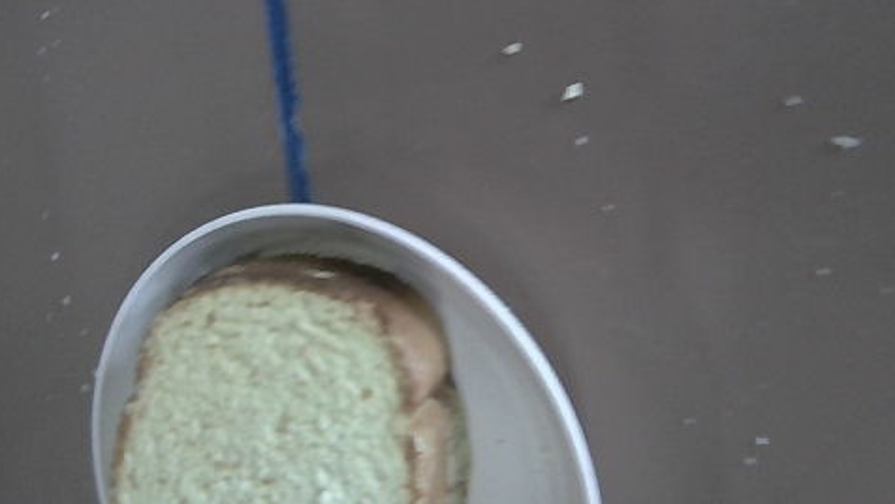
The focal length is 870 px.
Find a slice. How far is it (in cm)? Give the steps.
Position in the image: (292, 465)
Opposite edges: (121, 434), (463, 434)
Apparent size = 463 − 121 = 342 px
True size ≈ 11.3 cm
Depth = focal length × true size / apparent size = 870 × 11.3 / 342 = 28.7 cm
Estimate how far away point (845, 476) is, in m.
0.251
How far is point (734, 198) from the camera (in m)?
0.255
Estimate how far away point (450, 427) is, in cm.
28.3
